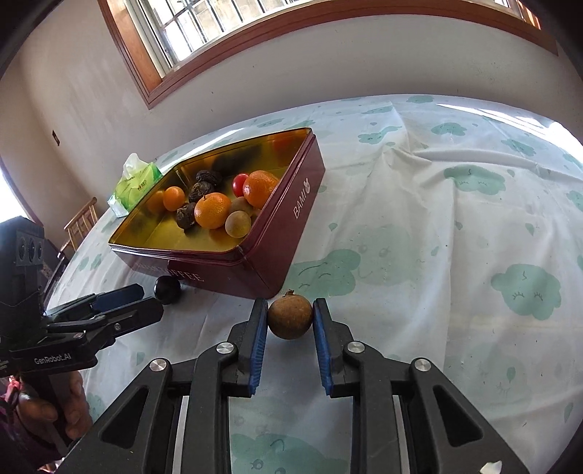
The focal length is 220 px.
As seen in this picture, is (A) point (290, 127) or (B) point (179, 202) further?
(A) point (290, 127)

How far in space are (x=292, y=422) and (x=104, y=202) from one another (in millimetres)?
2579

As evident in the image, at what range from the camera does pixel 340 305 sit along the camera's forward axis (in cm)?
12.8

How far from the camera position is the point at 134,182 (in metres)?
0.401

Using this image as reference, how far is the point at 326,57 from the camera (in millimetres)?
429

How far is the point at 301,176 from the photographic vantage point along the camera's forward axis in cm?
18.0

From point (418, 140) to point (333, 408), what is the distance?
28.0 centimetres

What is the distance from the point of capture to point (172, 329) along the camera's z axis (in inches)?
6.26

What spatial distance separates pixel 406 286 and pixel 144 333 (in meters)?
0.215

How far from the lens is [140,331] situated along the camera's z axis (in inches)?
6.60

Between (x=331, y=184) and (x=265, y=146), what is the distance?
97 millimetres

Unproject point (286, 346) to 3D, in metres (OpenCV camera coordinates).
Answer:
(-0.003, 0.058, 0.124)

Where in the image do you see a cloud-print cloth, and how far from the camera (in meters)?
(456,255), 0.121 meters

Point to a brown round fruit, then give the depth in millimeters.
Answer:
[290, 317], 103 millimeters

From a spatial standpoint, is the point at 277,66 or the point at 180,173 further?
the point at 277,66

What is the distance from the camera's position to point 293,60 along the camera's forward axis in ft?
1.518

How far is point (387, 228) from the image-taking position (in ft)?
0.495

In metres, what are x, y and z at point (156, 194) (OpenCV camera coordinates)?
(-0.202, -0.081, 0.285)

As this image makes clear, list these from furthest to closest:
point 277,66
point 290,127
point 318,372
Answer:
point 277,66 → point 290,127 → point 318,372
